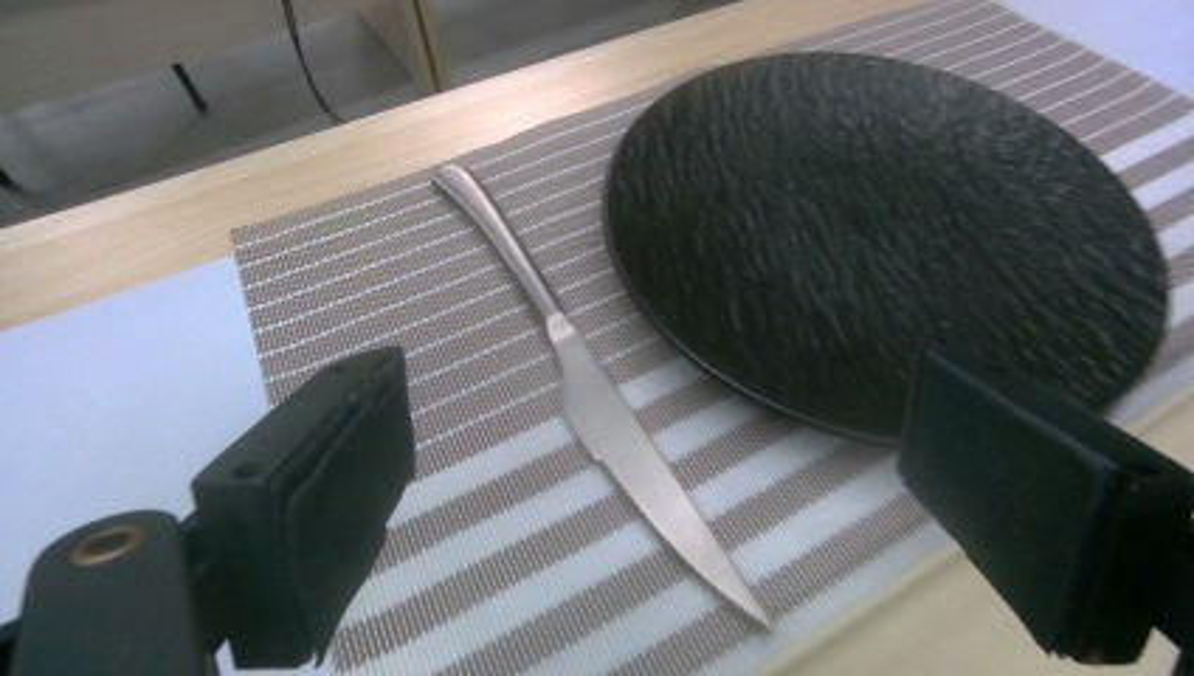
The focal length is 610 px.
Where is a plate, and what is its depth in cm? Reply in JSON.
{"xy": [860, 218], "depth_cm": 25.2}
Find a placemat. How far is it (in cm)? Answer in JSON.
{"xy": [528, 581], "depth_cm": 18.3}
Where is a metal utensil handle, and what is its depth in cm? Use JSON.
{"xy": [454, 178], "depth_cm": 27.7}
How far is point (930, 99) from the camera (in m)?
0.280
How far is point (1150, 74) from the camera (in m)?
0.320
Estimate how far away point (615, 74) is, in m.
0.367
